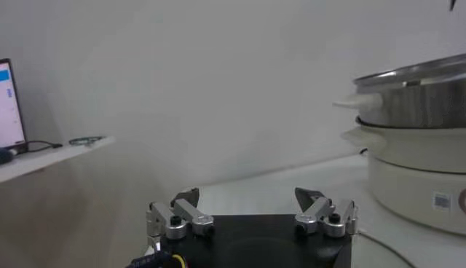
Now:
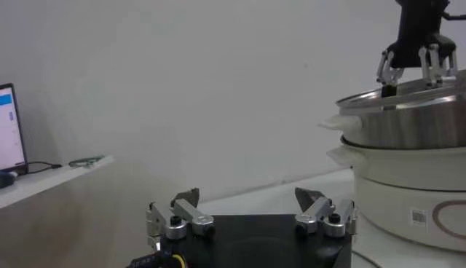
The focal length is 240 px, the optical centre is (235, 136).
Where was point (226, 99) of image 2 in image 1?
[232, 80]
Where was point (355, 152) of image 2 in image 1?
[373, 133]
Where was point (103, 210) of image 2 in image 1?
[105, 192]
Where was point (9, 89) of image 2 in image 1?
[7, 65]
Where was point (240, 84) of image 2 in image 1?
[248, 64]
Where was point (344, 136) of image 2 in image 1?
[359, 117]
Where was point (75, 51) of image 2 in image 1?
[75, 26]
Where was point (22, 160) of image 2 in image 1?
[22, 139]
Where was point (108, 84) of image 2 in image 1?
[110, 61]
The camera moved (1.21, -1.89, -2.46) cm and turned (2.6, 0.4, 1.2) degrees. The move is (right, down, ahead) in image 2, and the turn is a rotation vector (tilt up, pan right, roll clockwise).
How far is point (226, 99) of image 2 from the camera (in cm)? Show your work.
In image 1: (232, 80)
Lens distortion: small
With the camera's turn undone = (232, 80) rotated by (-2.6, -0.4, -1.2) degrees = (229, 91)
Shift in y = 91 - 99 = -8 px, too small to triangulate
Estimated depth ~ 71.0 cm
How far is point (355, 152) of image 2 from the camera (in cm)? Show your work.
In image 1: (373, 133)
Lens distortion: small
With the camera's turn undone = (373, 133) rotated by (-2.6, -0.4, -1.2) degrees = (371, 141)
Shift in x = 371 - 355 = 16 px
Pixels from centre = 371 - 235 = 136 px
Depth = (focal length * move right - pixels from centre * move ahead) / shift = (240 * 1.21 - 136 * (-2.46)) / 16 = (290.4 - (-334.56)) / 16 = 624.96 / 16 = 39.1 cm
